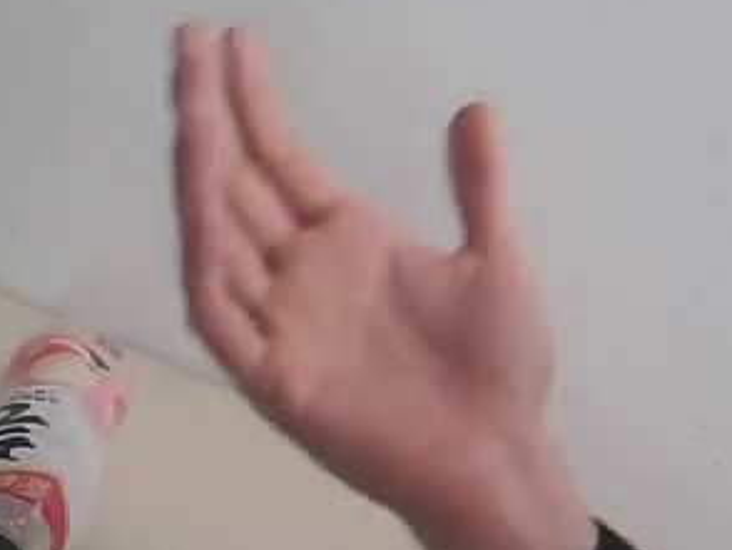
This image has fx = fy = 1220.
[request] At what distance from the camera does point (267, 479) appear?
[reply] 0.699 m
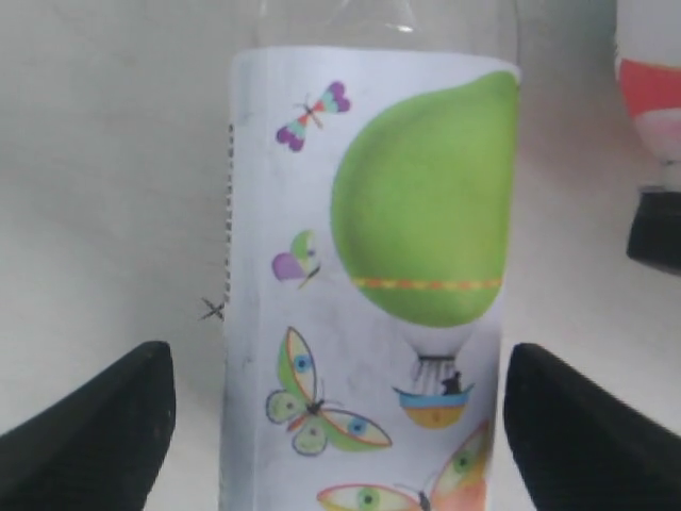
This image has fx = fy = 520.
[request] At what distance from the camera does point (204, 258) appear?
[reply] 0.160 m
